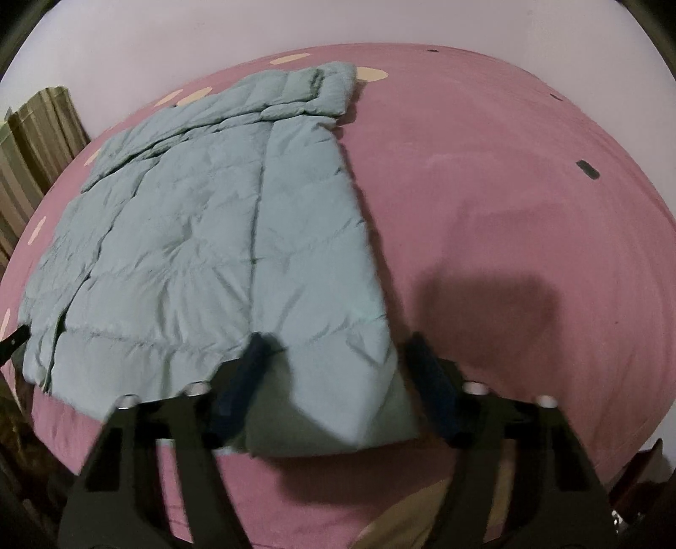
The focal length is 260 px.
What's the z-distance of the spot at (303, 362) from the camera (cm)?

11.1 centimetres

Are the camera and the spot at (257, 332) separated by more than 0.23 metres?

no

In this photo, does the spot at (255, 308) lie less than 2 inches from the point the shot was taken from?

no

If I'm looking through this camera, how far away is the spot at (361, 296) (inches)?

4.9 inches

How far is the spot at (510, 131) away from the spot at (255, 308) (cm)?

34.0 centimetres

